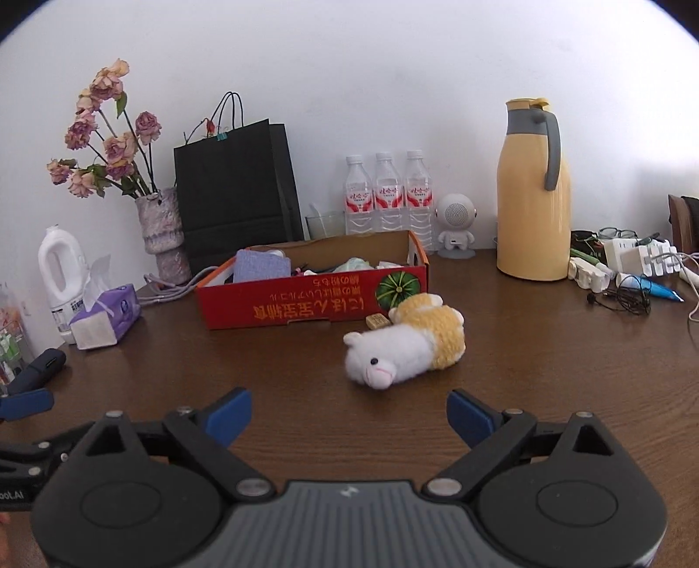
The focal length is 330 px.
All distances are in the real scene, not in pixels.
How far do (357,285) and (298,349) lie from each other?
110mm

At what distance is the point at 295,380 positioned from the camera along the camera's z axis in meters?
0.334

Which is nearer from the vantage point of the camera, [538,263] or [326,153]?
[538,263]

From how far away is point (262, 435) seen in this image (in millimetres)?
264

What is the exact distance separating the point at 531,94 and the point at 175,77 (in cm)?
88.0

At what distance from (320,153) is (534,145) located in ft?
1.471

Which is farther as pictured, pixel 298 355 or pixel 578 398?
pixel 298 355

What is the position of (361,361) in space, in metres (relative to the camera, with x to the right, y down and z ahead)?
(0.010, 0.043, 0.298)

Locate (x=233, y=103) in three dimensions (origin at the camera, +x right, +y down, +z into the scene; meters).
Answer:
(-0.278, -0.499, 0.614)

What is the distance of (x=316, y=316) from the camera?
442 mm

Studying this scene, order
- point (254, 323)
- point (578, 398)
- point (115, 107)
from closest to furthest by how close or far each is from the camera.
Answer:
point (578, 398) < point (254, 323) < point (115, 107)

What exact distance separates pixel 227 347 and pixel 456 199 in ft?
1.673

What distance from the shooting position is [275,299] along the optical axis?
0.433m

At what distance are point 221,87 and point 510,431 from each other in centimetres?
86.2

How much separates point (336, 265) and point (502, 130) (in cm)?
48.4

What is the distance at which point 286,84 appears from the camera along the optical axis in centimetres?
59.2

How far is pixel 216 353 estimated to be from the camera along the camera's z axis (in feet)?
1.325

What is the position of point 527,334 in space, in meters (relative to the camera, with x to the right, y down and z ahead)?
(0.214, 0.024, 0.352)

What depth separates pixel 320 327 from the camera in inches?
17.11

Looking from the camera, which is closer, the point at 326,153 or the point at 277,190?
the point at 277,190

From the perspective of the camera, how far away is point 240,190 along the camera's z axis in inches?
23.88

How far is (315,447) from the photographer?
0.247 metres

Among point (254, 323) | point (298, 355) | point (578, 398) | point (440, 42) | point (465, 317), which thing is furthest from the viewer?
point (440, 42)
